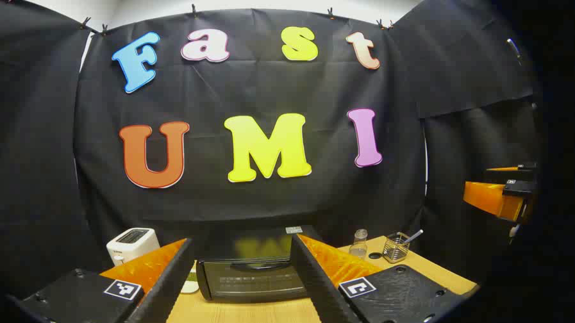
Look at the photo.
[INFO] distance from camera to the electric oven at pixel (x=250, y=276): 16.5 inches.
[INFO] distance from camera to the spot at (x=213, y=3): 29.7 inches.
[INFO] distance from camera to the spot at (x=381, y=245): 27.9 inches.
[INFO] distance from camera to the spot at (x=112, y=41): 22.5 inches.
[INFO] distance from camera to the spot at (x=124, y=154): 24.9 inches.
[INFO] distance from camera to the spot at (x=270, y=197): 31.2 inches.
